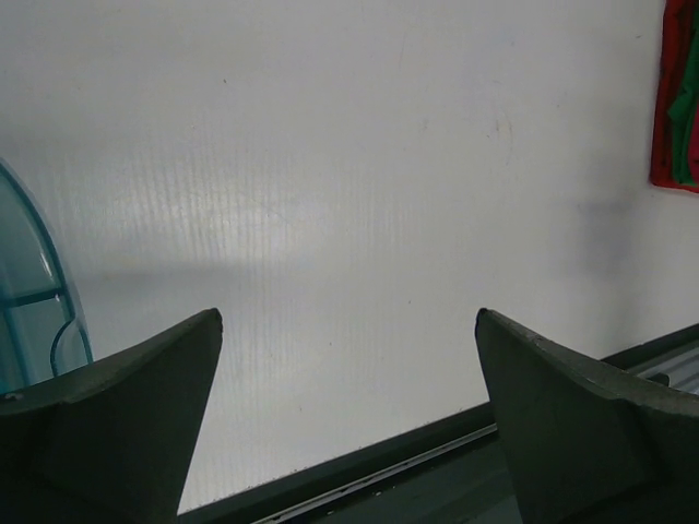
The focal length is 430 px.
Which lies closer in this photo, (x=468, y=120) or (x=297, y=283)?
(x=297, y=283)

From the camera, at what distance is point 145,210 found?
0.209m

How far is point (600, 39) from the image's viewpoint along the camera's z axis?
40.3 cm

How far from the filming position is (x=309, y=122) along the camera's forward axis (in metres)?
0.251

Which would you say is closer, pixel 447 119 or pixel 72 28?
pixel 72 28

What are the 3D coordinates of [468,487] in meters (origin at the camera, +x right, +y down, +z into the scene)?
(0.100, 0.188, 0.366)

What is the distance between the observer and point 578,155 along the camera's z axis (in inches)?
15.85

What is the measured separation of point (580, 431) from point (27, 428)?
9.3 centimetres

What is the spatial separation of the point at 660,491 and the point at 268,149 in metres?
0.223

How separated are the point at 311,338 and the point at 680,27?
1.742ft

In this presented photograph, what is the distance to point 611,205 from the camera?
44.5 centimetres

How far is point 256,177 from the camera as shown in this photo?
237 millimetres

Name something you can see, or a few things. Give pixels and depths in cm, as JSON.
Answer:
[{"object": "tub", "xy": [33, 317], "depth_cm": 18.1}]

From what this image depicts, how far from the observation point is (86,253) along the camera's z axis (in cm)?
19.7

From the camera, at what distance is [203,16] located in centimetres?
21.3

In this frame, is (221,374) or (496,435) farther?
(496,435)

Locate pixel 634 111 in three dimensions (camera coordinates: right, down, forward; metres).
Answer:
(0.301, -0.168, 0.452)

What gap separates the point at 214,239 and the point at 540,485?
18.7cm
